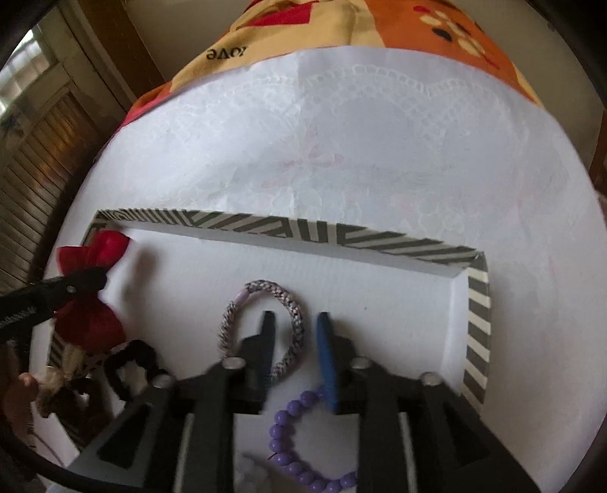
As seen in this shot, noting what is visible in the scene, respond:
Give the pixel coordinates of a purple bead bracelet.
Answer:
(300, 413)

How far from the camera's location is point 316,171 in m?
0.156

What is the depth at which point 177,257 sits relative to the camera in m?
0.167

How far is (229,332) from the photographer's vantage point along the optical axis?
0.442 ft

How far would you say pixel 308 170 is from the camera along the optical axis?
0.516 ft

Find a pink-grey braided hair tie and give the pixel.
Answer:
(262,303)

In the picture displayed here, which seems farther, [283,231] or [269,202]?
[269,202]

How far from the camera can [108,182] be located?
234mm

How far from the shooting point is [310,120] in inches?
6.15

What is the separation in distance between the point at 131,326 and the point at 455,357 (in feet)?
0.750

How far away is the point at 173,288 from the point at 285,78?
0.202 metres

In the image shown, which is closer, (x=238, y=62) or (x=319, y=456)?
(x=319, y=456)

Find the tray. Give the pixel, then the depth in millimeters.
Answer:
(304, 228), 123 millimeters

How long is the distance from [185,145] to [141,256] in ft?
0.375

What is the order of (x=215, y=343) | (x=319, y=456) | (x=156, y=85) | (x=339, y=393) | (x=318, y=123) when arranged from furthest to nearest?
1. (x=156, y=85)
2. (x=318, y=123)
3. (x=215, y=343)
4. (x=319, y=456)
5. (x=339, y=393)

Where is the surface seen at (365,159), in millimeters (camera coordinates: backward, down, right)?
(-149, -70, 52)

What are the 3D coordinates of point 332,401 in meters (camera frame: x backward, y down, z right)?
(-0.067, 0.048, 0.013)

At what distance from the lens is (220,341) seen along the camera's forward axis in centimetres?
13.3

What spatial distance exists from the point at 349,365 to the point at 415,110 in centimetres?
18.4

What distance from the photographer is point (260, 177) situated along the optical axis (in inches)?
6.52

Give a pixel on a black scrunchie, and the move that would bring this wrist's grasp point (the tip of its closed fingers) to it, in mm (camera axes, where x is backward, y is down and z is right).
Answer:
(133, 364), offset (-7, 46, -126)
